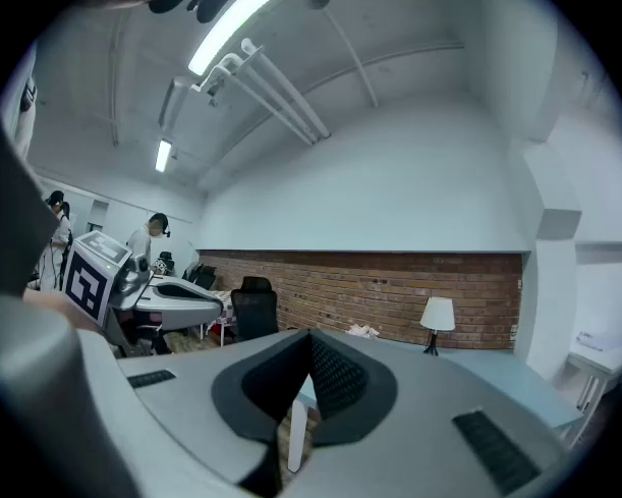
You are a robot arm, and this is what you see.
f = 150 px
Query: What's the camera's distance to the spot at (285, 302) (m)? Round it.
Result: 1.6
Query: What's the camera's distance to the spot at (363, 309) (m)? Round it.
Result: 1.1
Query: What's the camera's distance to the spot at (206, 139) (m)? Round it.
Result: 2.0
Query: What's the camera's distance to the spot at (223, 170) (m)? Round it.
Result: 2.9
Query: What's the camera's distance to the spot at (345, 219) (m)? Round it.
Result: 1.2
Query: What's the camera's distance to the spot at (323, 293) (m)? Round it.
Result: 1.4
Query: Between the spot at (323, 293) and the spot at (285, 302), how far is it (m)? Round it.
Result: 0.5
